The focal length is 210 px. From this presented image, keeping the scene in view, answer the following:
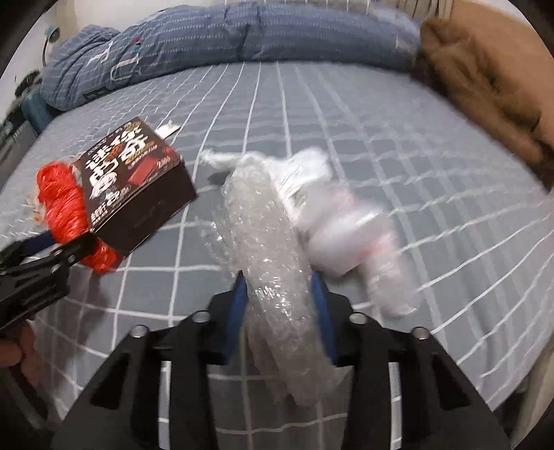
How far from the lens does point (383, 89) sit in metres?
0.397

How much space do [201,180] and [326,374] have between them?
18.5cm

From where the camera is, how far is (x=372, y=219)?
0.114 m

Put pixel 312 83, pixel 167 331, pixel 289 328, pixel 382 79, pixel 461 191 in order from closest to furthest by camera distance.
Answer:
pixel 167 331
pixel 289 328
pixel 461 191
pixel 312 83
pixel 382 79

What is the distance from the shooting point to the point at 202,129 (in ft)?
0.814

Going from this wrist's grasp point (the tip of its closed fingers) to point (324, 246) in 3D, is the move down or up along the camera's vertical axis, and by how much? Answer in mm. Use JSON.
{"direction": "up", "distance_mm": 24}

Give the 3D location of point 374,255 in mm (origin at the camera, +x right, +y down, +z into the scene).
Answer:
(60, 19, 128)

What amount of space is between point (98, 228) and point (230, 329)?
12.2cm

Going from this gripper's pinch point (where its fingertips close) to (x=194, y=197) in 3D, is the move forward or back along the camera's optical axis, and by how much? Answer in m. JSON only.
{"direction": "forward", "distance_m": 0.043}

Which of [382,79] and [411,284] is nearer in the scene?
[411,284]

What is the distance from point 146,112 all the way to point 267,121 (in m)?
0.272

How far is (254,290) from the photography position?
0.105 m

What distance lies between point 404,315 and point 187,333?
139mm

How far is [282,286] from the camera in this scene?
10.5 cm

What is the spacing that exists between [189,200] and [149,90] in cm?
51.2

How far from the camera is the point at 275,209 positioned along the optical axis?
13.1cm

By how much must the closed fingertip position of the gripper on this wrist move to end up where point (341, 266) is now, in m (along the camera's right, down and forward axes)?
(0.037, -0.011, 0.000)

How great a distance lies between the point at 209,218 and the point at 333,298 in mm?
117

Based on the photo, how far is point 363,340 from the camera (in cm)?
6.3

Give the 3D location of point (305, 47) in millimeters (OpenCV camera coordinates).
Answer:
(70, -526, 464)

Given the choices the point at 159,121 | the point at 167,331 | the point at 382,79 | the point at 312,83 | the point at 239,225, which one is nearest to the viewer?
the point at 167,331

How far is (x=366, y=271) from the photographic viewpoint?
136 mm

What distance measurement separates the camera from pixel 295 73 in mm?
428

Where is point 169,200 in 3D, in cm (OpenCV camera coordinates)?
(-9.0, -2.0, 15.2)

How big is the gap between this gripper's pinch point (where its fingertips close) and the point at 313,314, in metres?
0.034

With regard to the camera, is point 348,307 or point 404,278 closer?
point 348,307

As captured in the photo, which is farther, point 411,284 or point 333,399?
point 411,284
